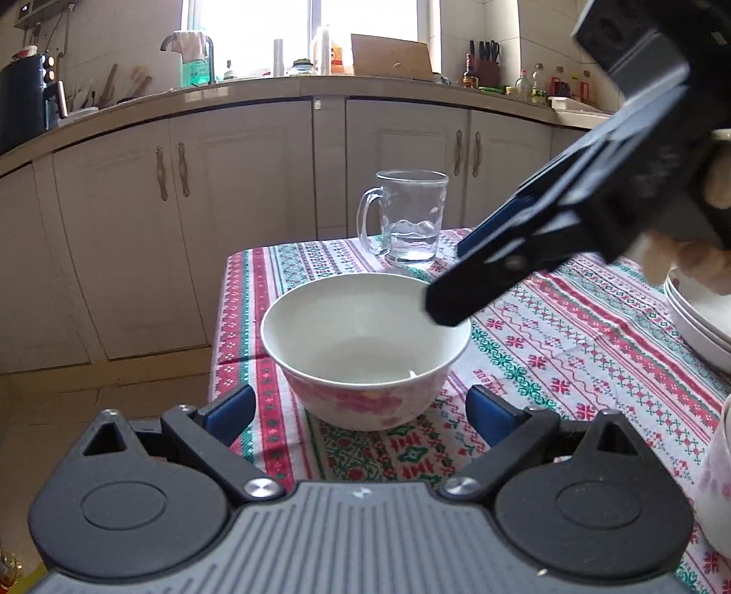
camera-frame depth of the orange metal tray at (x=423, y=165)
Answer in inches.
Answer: Can't see any orange metal tray.
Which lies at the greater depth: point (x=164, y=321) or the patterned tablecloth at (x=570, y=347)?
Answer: point (x=164, y=321)
